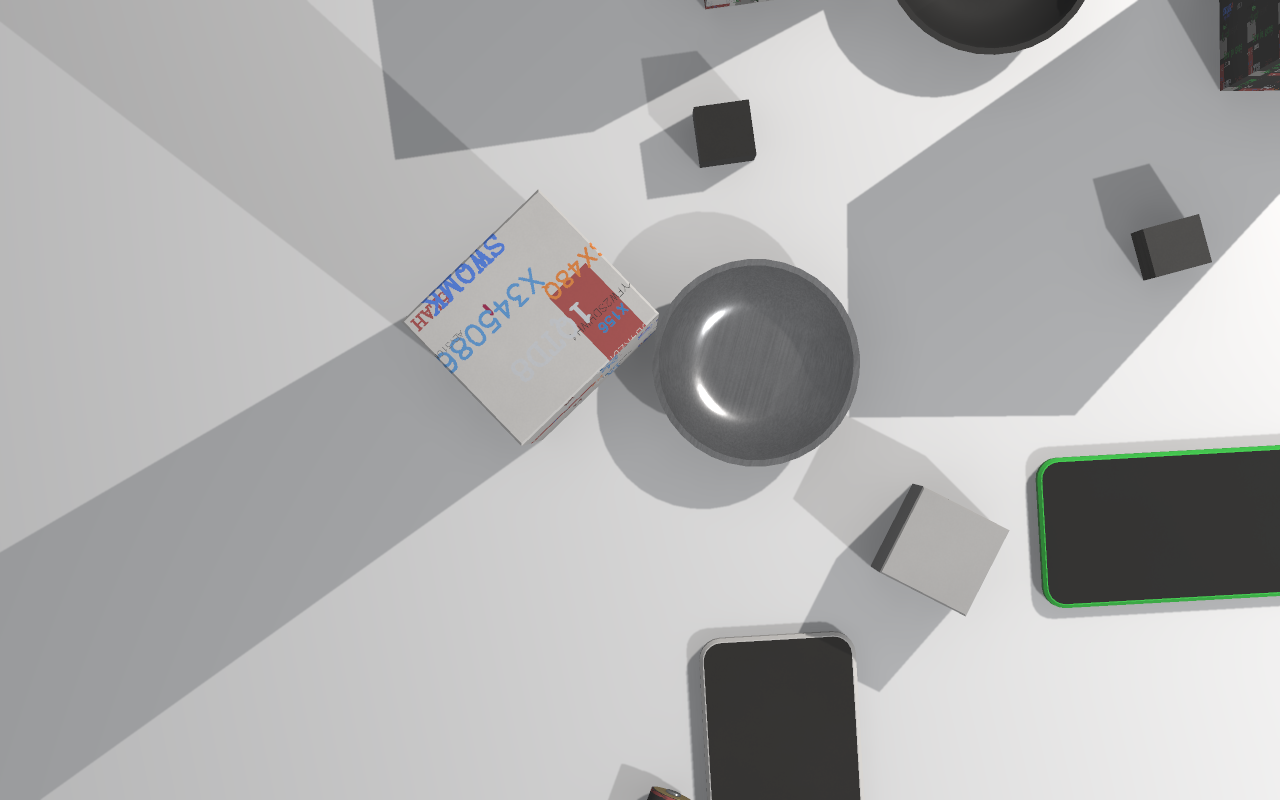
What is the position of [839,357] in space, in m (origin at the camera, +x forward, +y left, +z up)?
(1.088, -0.092, 0.020)

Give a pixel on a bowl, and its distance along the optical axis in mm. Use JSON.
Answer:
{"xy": [756, 362], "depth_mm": 1100}

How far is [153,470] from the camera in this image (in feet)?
3.620

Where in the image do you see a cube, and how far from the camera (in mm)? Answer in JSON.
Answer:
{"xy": [939, 548], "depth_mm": 1060}

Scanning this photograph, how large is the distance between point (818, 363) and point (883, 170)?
96mm

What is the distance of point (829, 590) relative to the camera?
1103 millimetres

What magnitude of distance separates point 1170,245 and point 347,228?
1.252ft

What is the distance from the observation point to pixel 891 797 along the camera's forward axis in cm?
110.3

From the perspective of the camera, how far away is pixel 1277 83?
1.079 meters

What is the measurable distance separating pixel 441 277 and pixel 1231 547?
0.390 meters

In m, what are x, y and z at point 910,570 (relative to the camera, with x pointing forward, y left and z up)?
(1.059, -0.122, -0.077)

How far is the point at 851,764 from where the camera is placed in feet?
3.591

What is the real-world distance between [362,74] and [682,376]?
20.7 centimetres

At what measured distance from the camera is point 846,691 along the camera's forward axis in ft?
3.591

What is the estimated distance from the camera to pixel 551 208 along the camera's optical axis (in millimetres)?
906

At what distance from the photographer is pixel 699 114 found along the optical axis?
3.539 ft
